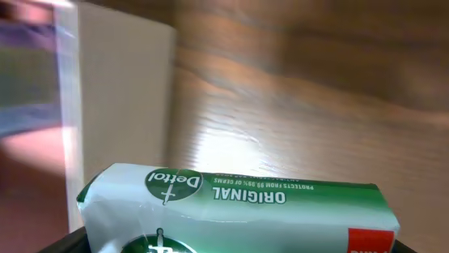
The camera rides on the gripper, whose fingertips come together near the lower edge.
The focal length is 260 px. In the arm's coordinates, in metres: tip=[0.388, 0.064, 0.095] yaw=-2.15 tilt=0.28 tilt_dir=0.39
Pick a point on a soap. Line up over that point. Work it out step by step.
Soap: pixel (241, 235)
Going straight down, the gripper lands at: (264, 153)
Error right in the image ≈ 0.009 m (as if seen from straight overhead; perspective puts the point's pixel left of the landing spot)
Error up in the image ≈ 0.020 m (as if seen from straight overhead; perspective puts the point's pixel below the landing spot)
Image right, in the arm's axes = (cos(yaw), sin(yaw)) = (cos(-2.15), sin(-2.15)) = (-0.547, -0.837)
Image up, in the arm's axes = (-sin(yaw), cos(yaw)) = (0.837, -0.547)
Move = error right × image right + error up × image up = 0.009 × (-0.547, -0.837) + 0.020 × (0.837, -0.547) = (0.012, -0.018) m
Goal = tip + move = (0.388, 0.064) + (0.012, -0.018) = (0.400, 0.046) m
Length of the move = √(0.012² + (-0.018)²) = 0.022 m
Lined up to begin with (within 0.02 m)? 0.022 ≥ 0.02, so no
